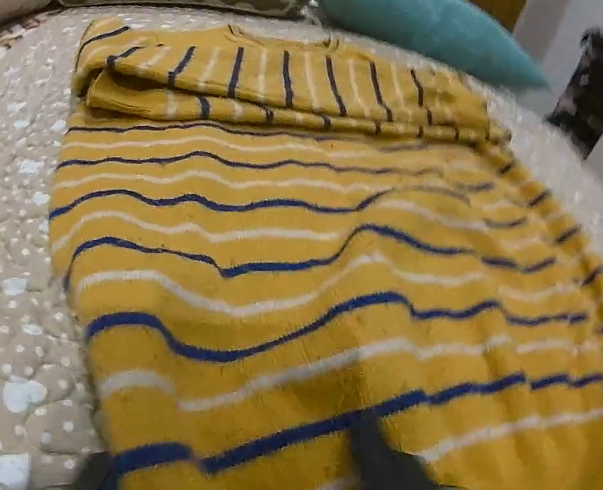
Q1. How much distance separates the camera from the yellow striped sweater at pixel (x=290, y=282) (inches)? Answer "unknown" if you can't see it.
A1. 5.7

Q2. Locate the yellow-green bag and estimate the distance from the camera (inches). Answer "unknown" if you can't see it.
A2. unknown

